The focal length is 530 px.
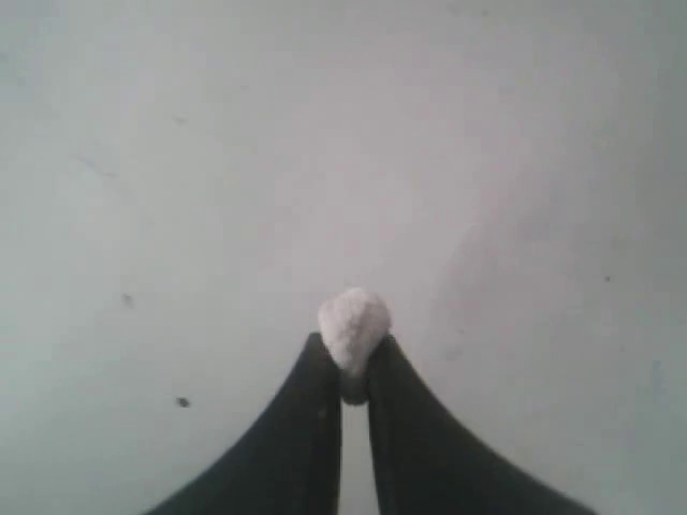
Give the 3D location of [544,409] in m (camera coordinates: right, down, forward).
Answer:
(0.058, 0.049, 0.166)

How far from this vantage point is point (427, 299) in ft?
0.52

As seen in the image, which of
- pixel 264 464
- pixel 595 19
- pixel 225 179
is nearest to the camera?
pixel 264 464

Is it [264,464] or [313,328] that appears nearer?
[264,464]

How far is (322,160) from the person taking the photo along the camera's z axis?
147 mm

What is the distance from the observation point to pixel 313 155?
0.482 ft

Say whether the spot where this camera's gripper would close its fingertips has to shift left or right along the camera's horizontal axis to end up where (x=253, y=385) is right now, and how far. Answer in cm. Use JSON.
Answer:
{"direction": "left", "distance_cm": 3.6}

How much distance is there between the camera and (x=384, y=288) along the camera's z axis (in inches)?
6.26

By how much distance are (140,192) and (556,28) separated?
0.402 ft

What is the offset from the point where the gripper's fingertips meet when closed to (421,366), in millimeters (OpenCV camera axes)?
(20, 3, 47)

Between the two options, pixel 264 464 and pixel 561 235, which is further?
pixel 561 235

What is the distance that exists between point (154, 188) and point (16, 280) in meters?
0.07

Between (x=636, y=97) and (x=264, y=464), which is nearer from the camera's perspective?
(x=264, y=464)

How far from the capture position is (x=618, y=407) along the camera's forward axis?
161 millimetres

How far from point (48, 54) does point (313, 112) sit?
2.99 inches

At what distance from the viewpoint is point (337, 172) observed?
0.15 metres

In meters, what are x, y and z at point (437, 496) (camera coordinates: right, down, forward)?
(0.010, 0.028, 0.062)

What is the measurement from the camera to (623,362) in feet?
0.51

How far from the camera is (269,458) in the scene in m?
0.07

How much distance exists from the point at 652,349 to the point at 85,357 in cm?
18.4

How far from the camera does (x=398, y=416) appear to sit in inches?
3.26

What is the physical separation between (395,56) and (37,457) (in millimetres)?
207

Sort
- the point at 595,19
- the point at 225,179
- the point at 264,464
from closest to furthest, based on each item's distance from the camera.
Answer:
the point at 264,464 → the point at 595,19 → the point at 225,179

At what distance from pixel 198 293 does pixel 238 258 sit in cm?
2.0

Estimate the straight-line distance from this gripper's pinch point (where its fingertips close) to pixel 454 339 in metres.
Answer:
0.05

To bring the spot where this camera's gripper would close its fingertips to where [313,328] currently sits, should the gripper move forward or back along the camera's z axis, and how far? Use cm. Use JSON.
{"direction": "forward", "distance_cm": 4.8}

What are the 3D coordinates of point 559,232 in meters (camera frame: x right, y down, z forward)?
(0.056, -0.005, 0.145)
